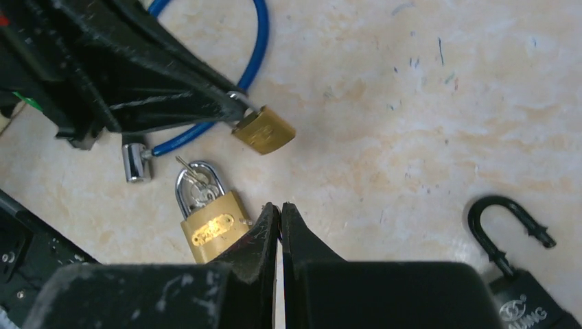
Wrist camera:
Tell me the distance from the viewpoint to the point at 568,243. Tell me briefly.
Answer: Along the camera's viewing axis, the point at 568,243 is 20.9 cm out.
Tell me the distance from the viewpoint to the point at 165,67. Tell me briefly.
Answer: Along the camera's viewing axis, the point at 165,67 is 16.3 cm out.
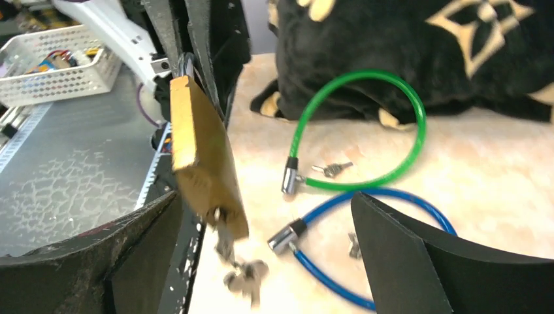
Tell me the distance from the viewpoint to the point at 233,137. Tell me briefly.
Answer: Along the camera's viewing axis, the point at 233,137 is 55.7 cm out.
Tell me the distance from the viewpoint to the point at 226,153. Tell me briefly.
Answer: Along the camera's viewing axis, the point at 226,153 is 13.3 cm out.
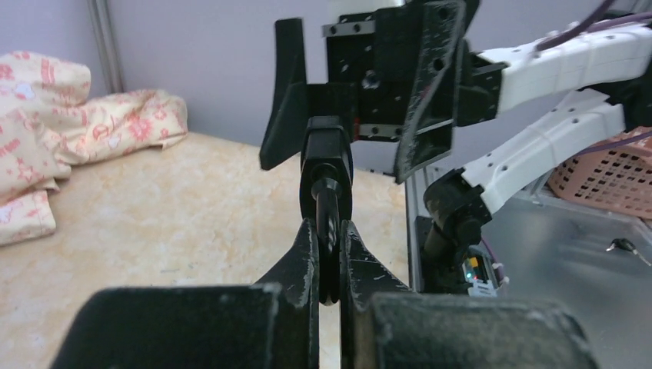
Tell me the distance from the viewpoint to the point at 218,247. Tell me briefly.
Answer: Along the camera's viewing axis, the point at 218,247 is 49.4 cm out.
Tell me the distance from the viewpoint to the point at 68,308. Tell me briefly.
Answer: Along the camera's viewing axis, the point at 68,308 is 3.3 cm out.
